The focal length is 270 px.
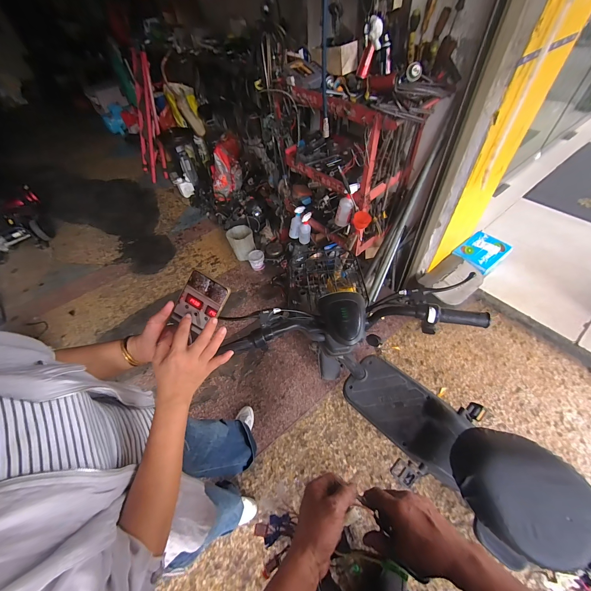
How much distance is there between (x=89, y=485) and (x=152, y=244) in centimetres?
216.6

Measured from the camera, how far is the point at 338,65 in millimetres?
1167

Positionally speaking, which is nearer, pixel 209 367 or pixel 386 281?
pixel 209 367

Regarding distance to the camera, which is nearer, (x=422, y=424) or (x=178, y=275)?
(x=422, y=424)

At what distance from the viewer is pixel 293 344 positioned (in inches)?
60.51

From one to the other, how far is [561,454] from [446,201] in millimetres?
1201

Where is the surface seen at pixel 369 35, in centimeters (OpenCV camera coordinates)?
(25.5, -90.3, 92.0)

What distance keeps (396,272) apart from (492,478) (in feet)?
3.879

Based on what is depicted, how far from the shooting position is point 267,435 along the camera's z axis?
125.6 cm

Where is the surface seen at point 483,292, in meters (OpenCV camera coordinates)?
(1.111, -0.017, 1.571)

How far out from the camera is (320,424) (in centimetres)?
127.5

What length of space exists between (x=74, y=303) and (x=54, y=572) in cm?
203.9

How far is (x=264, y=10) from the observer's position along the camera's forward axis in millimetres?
1241

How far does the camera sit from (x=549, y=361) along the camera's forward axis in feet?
4.455

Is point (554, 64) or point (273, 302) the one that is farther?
point (273, 302)

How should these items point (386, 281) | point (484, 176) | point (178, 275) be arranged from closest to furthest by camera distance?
point (484, 176) → point (386, 281) → point (178, 275)

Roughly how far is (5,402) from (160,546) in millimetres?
260

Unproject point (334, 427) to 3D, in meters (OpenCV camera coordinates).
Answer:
(0.183, 0.627, 1.262)

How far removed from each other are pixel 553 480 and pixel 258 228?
189.1 centimetres

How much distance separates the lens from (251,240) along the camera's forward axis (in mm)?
1905

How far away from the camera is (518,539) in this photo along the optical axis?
1.856 ft

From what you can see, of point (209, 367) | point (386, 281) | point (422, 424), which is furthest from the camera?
point (386, 281)

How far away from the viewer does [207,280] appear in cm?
45.7
